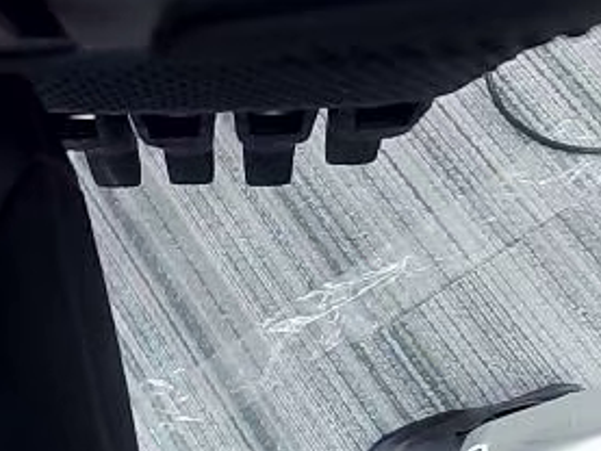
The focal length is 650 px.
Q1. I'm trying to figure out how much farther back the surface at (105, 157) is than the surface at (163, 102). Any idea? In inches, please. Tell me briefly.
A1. Around 1.4 inches deeper.

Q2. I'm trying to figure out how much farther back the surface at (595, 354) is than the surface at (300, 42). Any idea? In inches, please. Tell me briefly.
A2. Around 20.1 inches deeper.

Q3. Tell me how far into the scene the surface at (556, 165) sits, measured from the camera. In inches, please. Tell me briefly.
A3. I'd say 24.1 inches.

